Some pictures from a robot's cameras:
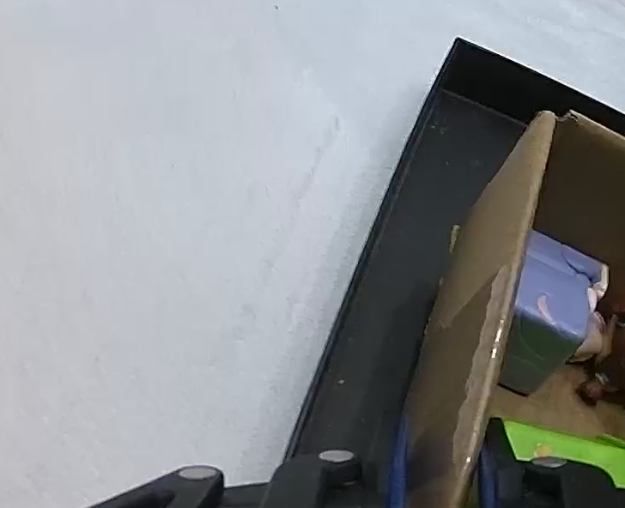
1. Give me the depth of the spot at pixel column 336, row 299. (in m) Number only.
0.237
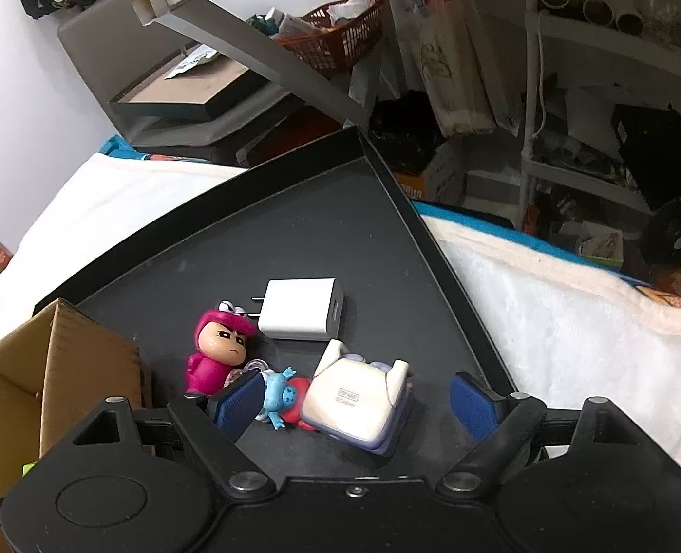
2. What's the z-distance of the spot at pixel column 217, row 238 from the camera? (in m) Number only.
0.290
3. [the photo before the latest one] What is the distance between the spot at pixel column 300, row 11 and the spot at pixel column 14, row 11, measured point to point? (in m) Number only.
0.160
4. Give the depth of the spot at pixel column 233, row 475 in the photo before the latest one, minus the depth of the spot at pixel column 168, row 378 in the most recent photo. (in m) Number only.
-0.036
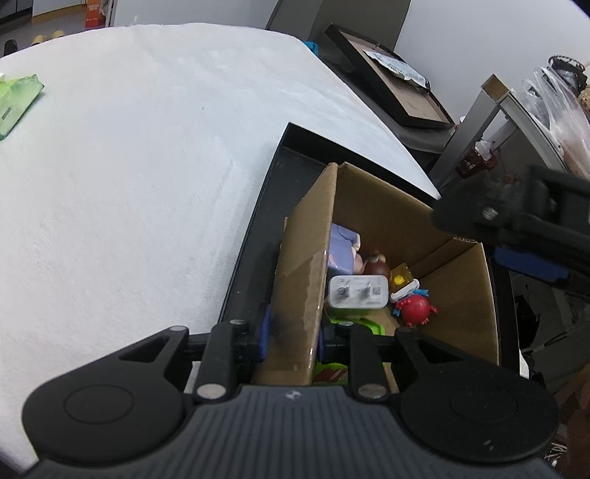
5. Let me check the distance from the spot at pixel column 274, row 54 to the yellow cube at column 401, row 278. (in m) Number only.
0.460
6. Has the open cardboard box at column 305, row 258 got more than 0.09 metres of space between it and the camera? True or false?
true
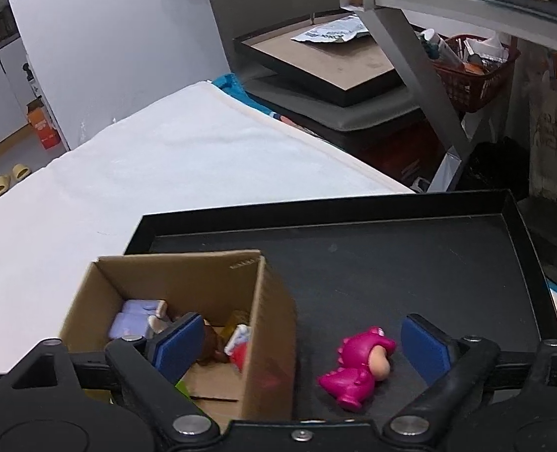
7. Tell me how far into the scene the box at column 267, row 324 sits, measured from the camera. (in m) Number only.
0.213
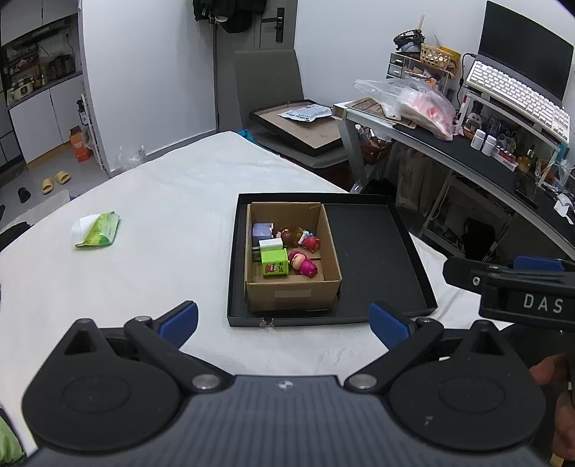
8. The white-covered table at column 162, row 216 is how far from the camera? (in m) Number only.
0.611
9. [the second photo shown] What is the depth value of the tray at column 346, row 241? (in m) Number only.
0.248
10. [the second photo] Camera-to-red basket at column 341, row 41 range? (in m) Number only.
0.428
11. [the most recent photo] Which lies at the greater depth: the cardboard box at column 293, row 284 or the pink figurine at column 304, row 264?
pink figurine
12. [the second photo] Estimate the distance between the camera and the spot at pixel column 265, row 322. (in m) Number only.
0.210
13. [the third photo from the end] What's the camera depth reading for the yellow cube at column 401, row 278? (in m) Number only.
0.225
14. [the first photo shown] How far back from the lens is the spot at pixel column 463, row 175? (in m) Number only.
0.289
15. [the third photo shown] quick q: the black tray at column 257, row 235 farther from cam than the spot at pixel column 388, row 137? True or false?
false
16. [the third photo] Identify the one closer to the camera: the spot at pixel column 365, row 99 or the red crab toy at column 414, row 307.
red crab toy at column 414, row 307
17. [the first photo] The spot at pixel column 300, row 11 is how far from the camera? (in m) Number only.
0.340
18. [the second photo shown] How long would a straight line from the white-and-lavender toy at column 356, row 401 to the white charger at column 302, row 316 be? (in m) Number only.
0.070
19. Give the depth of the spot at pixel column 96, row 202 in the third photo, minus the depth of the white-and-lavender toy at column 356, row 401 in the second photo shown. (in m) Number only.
0.027
